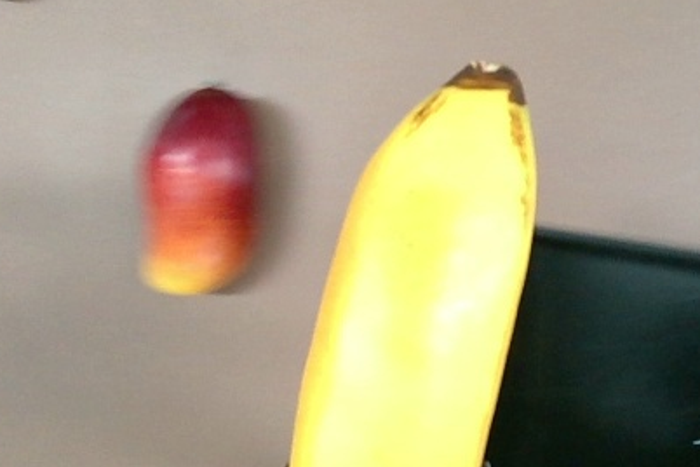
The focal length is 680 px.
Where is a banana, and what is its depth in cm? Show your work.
Location: (411, 365)
Edges: (308, 353), (498, 391)
Size in the image = sqrt((498 - 308)**2 + (391 - 353)**2) = 194 px
Actual size ~ 3.6 cm
Depth = focal length * actual size / size in the image = 680 * 3.6 / 194 = 12.6 cm
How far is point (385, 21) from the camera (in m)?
0.402
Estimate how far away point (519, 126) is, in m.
0.126
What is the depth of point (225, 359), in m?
0.433
